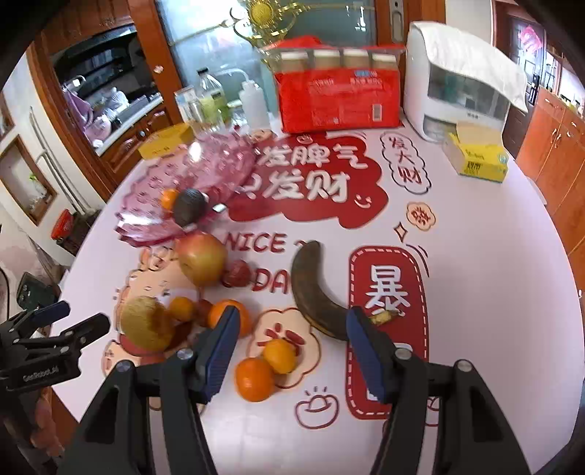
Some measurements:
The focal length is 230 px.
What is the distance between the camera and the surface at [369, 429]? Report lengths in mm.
Approximately 164 mm
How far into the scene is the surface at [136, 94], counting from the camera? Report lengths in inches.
Approximately 49.0 in
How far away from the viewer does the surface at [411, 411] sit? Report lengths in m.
Approximately 0.044 m
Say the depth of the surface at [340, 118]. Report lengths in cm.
Approximately 42.9 cm
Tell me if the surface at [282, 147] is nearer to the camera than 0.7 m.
Yes
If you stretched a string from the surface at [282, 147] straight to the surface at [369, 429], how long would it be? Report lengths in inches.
Approximately 19.8 in
